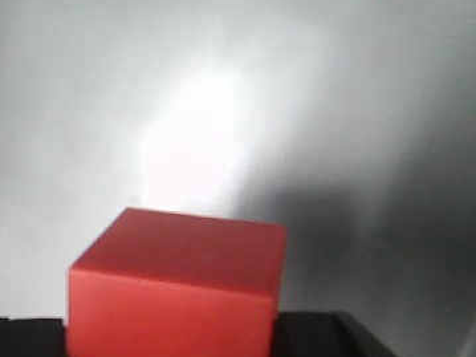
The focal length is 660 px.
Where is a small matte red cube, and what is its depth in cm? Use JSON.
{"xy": [174, 292], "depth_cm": 10.5}
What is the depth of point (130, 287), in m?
0.11
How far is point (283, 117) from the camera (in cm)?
21.3
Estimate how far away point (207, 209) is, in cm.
22.3
